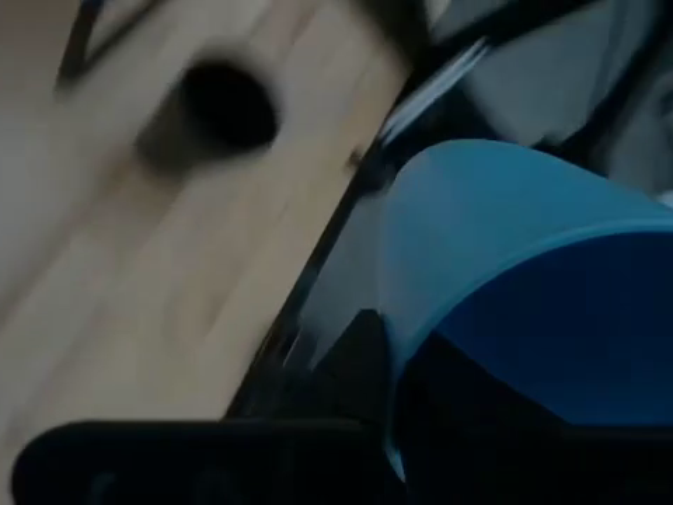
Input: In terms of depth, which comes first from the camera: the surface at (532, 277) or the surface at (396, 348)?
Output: The surface at (396, 348)
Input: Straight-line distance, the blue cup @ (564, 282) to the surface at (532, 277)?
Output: ~1.0cm
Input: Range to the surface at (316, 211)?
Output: ~51.6cm
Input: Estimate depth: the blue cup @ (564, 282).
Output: ~13.9cm
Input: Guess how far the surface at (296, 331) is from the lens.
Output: ~43.4cm
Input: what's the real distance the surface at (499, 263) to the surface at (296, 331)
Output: ~37.2cm
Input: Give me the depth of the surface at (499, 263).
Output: ~7.5cm
